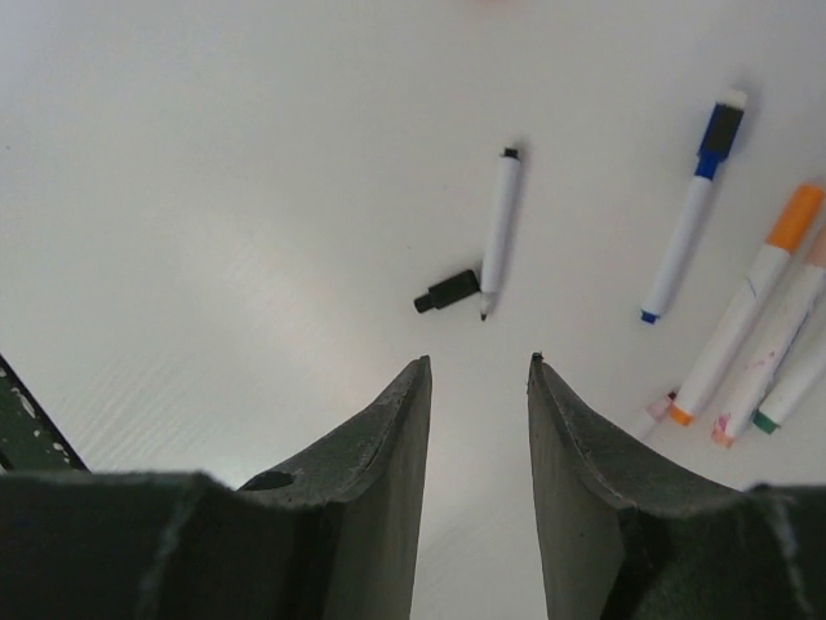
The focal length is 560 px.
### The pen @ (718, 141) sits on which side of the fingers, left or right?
right

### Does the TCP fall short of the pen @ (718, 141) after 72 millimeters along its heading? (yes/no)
yes

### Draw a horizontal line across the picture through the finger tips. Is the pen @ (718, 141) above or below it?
above

